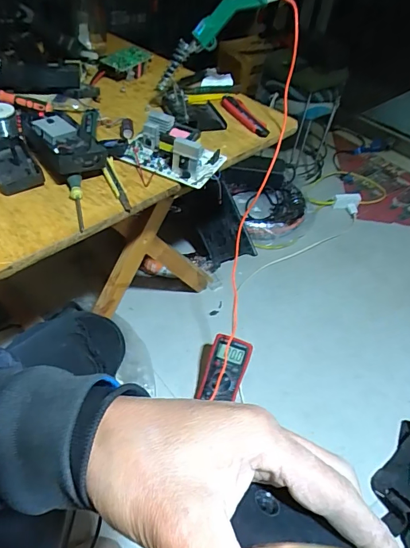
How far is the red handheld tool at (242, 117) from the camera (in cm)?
80.8
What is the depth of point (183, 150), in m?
0.648
